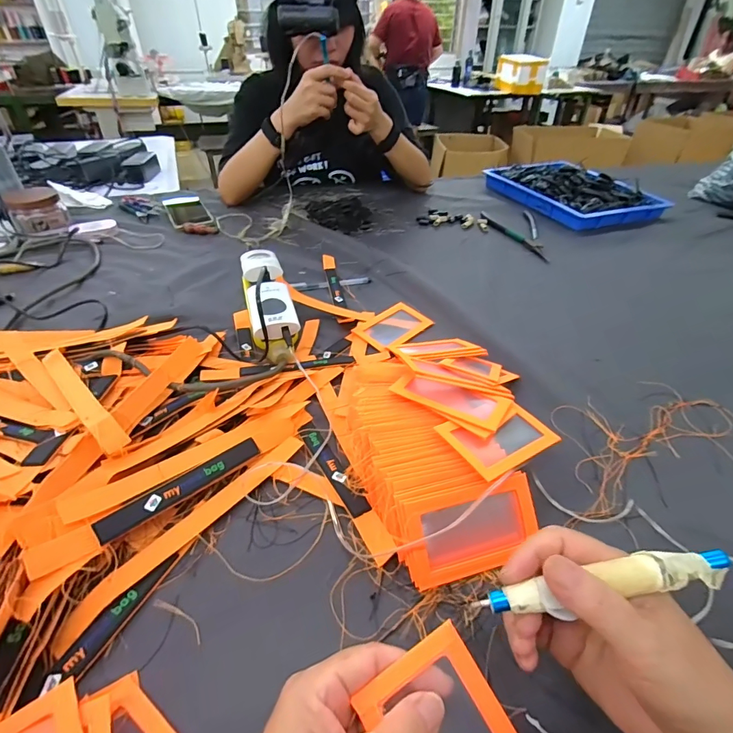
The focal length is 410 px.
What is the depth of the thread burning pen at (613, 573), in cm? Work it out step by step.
Edges: (473, 607), (726, 553)
Real span parallel to the image plane ≈ 13.6 cm
Span in pixels = √((726 - 473)² + (607 - 553)²) = 259 px
Depth = focal length · real span / span in pixels = 410 · 13.6 / 259 = 21.5 cm
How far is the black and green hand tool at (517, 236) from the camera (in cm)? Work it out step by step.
Edges: (480, 216), (547, 259)
Real span parallel to the image plane ≈ 16.3 cm
Span in pixels = √((547 - 480)² + (259 - 216)²) = 80 px
Depth = focal length · real span / span in pixels = 410 · 16.3 / 80 = 83.5 cm
